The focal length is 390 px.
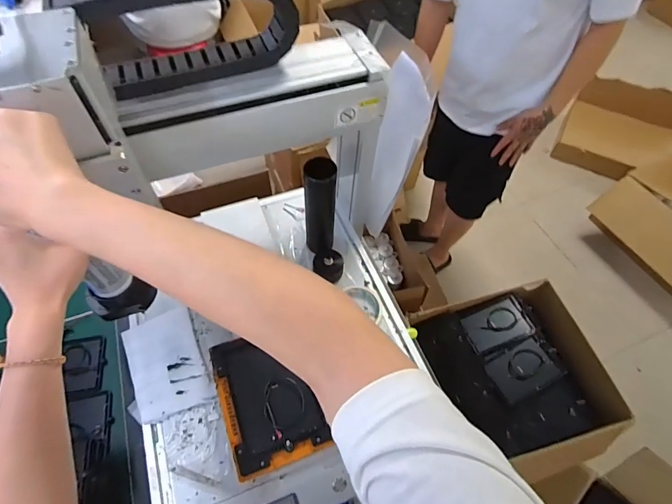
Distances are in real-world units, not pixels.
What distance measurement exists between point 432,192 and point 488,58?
33.67 inches

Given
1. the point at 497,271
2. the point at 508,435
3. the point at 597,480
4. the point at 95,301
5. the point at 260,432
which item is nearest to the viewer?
the point at 95,301

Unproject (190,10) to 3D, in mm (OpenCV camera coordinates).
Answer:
(-742, -1230, 1960)

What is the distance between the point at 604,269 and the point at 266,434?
1.959 meters

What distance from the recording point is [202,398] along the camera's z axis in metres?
0.638

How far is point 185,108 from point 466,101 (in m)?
0.981

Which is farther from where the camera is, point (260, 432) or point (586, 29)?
point (586, 29)

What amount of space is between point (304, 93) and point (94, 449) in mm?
661

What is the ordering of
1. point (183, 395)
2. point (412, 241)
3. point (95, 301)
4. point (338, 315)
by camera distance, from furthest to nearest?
1. point (412, 241)
2. point (183, 395)
3. point (95, 301)
4. point (338, 315)

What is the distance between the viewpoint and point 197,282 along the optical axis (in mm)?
259

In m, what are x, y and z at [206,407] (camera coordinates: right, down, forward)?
(-0.209, 0.250, 0.634)

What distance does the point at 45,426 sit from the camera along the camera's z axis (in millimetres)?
332

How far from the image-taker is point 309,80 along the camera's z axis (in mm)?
537

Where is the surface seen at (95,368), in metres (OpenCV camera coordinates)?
(-0.516, 0.248, 0.833)

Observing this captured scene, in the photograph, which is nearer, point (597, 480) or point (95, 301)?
point (95, 301)

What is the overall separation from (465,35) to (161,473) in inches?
50.31

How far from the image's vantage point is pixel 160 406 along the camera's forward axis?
0.631 m

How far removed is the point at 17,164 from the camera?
0.885 ft

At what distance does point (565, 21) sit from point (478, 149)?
463 mm

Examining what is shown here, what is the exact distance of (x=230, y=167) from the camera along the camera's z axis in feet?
5.489

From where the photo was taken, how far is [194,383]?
649 mm

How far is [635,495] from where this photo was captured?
1315 mm

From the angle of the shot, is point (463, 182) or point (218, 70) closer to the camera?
point (218, 70)
